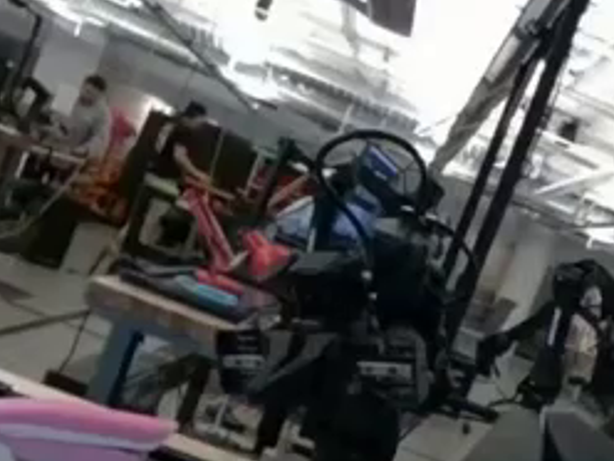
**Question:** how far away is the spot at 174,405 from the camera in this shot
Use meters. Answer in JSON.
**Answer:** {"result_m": 2.74}

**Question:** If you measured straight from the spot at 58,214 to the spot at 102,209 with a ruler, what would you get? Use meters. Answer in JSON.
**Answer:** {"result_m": 0.25}

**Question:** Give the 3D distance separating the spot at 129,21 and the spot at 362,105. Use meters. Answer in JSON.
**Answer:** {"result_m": 1.38}

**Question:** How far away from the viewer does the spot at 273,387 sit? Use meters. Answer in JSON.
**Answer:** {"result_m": 0.66}

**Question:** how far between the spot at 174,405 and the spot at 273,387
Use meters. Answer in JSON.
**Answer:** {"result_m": 2.16}

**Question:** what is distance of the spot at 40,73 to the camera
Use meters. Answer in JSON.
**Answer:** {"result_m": 4.99}

